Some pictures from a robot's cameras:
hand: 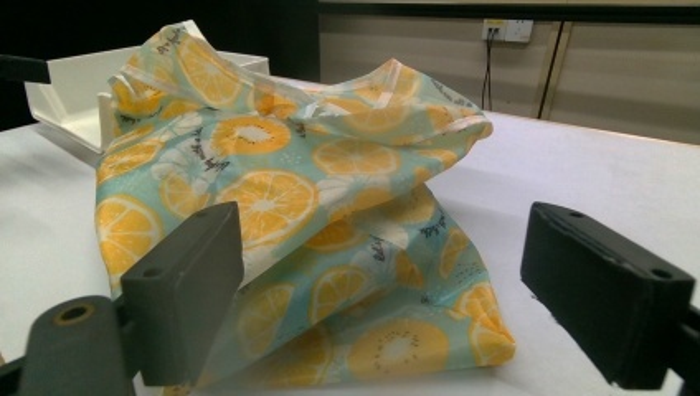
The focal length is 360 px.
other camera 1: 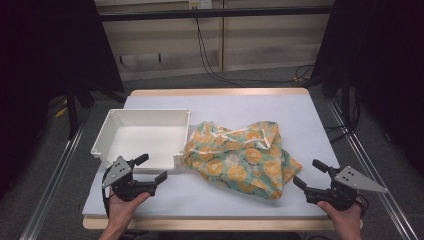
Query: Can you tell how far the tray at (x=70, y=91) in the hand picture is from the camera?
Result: 525 millimetres.
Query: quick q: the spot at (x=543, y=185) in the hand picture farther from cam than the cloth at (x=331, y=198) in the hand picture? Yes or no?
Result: Yes.
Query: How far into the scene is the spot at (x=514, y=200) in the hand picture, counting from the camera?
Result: 299 millimetres.
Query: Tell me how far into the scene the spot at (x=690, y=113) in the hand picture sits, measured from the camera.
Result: 1198 millimetres.
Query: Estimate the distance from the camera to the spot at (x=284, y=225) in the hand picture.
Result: 160 millimetres.
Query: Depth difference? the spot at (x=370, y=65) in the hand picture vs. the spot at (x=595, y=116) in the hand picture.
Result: 338 millimetres.
